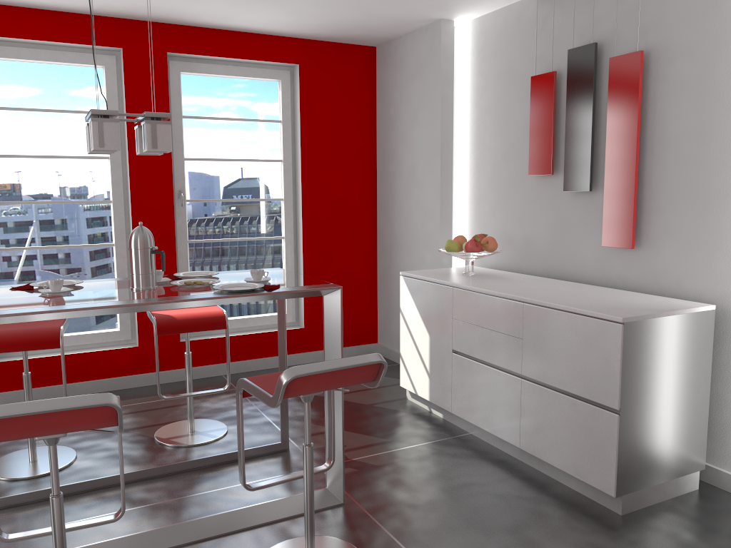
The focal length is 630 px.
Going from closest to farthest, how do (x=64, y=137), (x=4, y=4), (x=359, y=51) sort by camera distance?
1. (x=4, y=4)
2. (x=64, y=137)
3. (x=359, y=51)

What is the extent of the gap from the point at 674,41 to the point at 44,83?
3860 mm

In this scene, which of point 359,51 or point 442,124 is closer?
point 442,124

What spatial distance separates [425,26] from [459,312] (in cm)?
223

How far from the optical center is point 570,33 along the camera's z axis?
12.0 feet

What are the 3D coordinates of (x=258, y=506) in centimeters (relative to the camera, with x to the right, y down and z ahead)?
(-47, 102, 276)

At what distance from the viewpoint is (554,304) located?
9.72ft

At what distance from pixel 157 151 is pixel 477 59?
102 inches

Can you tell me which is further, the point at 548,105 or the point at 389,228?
the point at 389,228

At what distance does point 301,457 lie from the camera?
338 centimetres

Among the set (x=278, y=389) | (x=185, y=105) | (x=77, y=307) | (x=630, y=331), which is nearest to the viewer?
(x=278, y=389)

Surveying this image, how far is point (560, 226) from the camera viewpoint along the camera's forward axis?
3.82 meters

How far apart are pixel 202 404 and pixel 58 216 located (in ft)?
5.43

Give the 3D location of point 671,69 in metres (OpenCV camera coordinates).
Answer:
(1.50, -1.00, 3.10)

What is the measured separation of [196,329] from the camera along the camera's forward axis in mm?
3490

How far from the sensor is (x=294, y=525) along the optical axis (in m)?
2.69

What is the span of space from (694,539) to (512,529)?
2.37ft

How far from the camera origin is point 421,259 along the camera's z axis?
484cm

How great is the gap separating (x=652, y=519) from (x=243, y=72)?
4.01m

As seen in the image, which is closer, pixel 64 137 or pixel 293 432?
pixel 293 432

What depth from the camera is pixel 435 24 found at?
14.7 ft

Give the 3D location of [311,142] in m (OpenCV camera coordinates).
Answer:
(-0.43, -1.05, 5.07)

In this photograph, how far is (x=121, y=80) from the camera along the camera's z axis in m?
4.49
